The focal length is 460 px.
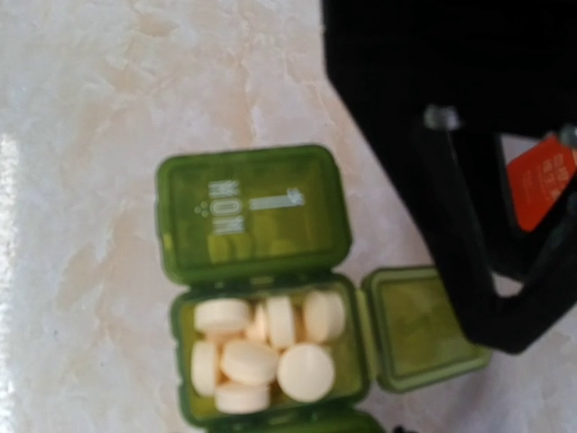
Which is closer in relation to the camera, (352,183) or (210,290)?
(210,290)

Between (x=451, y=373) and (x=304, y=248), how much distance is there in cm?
4.7

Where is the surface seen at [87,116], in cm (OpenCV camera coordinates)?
(-9.3, -4.7, 20.5)

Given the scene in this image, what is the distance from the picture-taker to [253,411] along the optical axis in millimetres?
88

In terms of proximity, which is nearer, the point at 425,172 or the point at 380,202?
the point at 425,172

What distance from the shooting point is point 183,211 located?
0.093 metres

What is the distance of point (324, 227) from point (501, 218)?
0.055m

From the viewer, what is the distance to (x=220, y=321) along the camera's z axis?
0.296 feet

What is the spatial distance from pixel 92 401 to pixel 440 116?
16.9 cm

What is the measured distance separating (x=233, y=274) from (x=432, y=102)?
0.165 ft

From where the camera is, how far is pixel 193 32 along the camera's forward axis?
232 mm

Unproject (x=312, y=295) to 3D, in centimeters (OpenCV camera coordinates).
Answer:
(0.6, 1.7, 9.7)

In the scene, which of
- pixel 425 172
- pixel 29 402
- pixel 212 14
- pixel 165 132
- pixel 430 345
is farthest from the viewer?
pixel 212 14

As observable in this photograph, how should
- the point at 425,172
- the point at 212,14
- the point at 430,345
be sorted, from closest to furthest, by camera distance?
the point at 425,172 → the point at 430,345 → the point at 212,14

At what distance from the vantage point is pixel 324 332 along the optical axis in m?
0.094

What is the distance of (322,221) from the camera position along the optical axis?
97mm

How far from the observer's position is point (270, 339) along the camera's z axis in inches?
3.69

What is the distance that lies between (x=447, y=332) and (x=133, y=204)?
145mm

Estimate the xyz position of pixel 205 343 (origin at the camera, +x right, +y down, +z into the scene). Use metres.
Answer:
(-0.016, 0.026, 0.091)

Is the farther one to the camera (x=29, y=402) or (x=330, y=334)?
(x=29, y=402)

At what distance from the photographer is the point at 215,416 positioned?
0.087 m

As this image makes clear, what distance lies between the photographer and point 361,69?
2.73 inches
